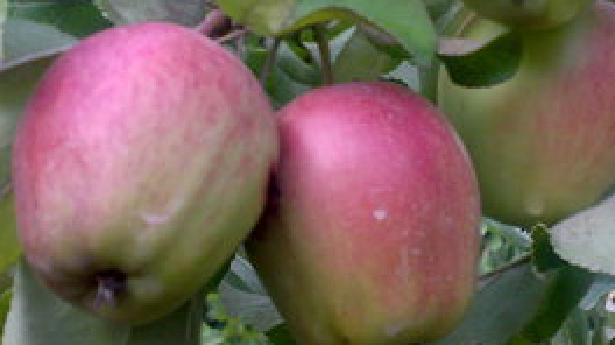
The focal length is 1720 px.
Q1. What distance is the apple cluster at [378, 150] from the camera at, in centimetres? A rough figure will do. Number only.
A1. 44

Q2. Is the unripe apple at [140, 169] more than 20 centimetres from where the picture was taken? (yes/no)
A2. yes

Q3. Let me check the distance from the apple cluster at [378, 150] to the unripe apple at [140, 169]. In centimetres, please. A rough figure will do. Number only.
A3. 6

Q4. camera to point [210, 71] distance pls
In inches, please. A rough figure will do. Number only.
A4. 17

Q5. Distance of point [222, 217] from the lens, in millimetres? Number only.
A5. 416

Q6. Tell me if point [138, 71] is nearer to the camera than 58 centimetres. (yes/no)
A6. yes

